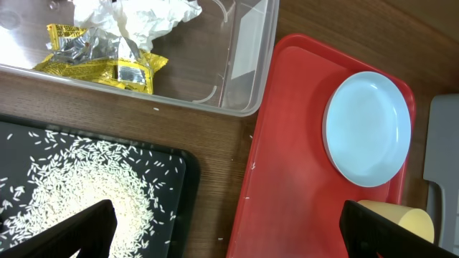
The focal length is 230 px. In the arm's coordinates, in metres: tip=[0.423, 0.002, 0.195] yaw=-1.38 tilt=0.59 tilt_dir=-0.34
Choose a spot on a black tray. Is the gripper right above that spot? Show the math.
Black tray: at (18, 147)
Where the gripper would land: (176, 163)
Gap right in the picture ≈ -0.159 m
Gap up in the picture ≈ 0.020 m
Picture right, in the arm's axes = (cos(yaw), sin(yaw)) = (cos(-1.38), sin(-1.38)) = (0.190, -0.982)
Picture up, in the arm's axes = (-sin(yaw), cos(yaw)) = (0.982, 0.190)
Move = gap right · picture right + gap up · picture up = -0.159 · (0.190, -0.982) + 0.020 · (0.982, 0.190) = (-0.011, 0.160) m
New position = tip + move = (0.423, 0.002) + (-0.011, 0.160) = (0.412, 0.162) m
Length of the move = √((-0.011)² + 0.160²) = 0.160 m
Lined up (within 0.02 m)? 0.160 ≥ 0.02, so no
